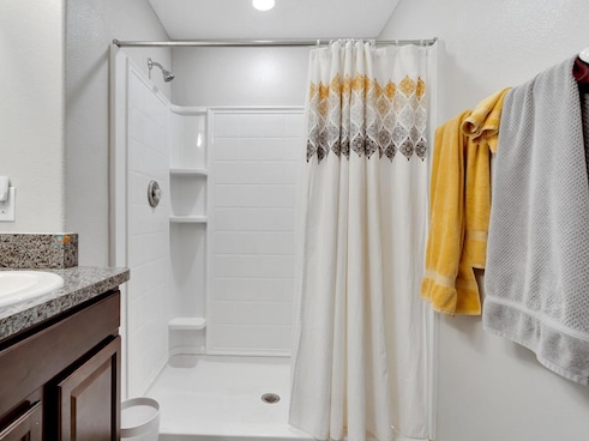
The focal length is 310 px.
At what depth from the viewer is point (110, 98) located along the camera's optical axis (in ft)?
4.50

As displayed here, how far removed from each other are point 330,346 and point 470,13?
58.6 inches

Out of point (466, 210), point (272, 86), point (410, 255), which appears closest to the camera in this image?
point (466, 210)

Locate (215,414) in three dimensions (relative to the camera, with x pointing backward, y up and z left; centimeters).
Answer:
(-157, -103, 43)

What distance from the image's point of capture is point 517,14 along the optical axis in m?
1.08

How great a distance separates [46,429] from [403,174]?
4.88ft

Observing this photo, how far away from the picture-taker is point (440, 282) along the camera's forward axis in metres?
1.21

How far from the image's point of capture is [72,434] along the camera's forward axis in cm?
64

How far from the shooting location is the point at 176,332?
2.22 meters

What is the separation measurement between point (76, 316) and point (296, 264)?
0.97m

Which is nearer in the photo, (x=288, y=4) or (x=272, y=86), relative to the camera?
(x=288, y=4)

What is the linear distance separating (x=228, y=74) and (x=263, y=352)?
2125mm

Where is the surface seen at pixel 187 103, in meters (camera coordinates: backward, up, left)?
(-2.35, 0.90, 0.84)

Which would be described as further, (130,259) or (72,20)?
(130,259)

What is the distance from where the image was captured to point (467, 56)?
1.34 meters

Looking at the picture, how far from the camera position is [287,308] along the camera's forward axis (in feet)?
7.54

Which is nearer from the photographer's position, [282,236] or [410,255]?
[410,255]

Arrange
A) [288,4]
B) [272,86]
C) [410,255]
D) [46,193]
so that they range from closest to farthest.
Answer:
[46,193], [410,255], [288,4], [272,86]

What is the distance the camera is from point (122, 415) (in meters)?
1.31

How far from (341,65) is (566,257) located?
116cm

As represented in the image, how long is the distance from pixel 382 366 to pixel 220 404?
3.01 feet

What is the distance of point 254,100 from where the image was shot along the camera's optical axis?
94.5 inches

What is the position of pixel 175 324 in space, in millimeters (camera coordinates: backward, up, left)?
(-2148, -756, 873)
